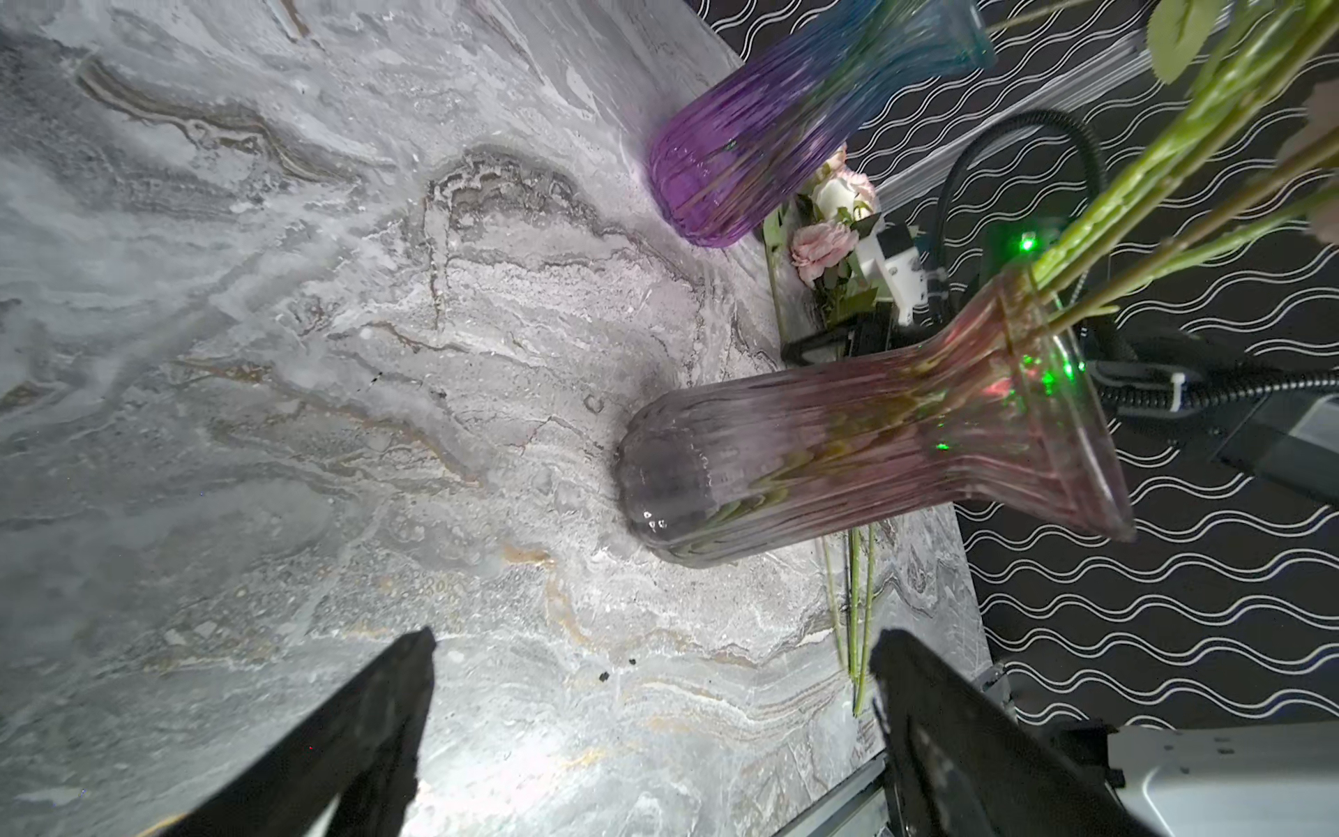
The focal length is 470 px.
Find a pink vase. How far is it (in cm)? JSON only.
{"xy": [760, 463], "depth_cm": 21.9}
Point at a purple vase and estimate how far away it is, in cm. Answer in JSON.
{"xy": [750, 141], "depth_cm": 34.1}
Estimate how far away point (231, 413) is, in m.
0.173
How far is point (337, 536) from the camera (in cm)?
18.4
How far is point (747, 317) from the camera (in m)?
0.432
